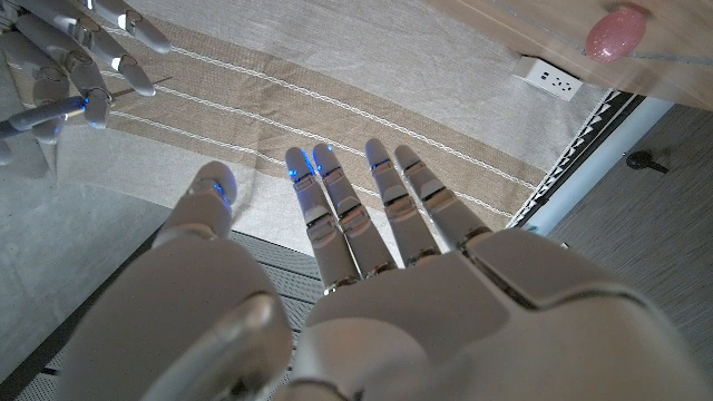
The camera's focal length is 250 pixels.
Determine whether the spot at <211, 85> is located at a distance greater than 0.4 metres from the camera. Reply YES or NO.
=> YES
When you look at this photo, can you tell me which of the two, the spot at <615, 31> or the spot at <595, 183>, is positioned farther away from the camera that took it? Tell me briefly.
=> the spot at <595, 183>
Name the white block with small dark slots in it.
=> A power outlet
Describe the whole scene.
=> A metallic robot hand reaches over a surface covered with a beige and off-white striped cloth, while another robot hand holding a thin stick-like item shows at the upper left. A white power outlet block and a shiny pink rounded object are at the upper right. Grey flooring is visible around the edges.
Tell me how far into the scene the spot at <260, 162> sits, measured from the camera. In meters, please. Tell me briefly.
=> About 0.812 metres from the camera.
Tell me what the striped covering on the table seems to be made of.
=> It seems to be made of woven fabric, perhaps linen or cotton.
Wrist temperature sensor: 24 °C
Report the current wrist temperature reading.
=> The wrist temperature sensor reads 24 °C.
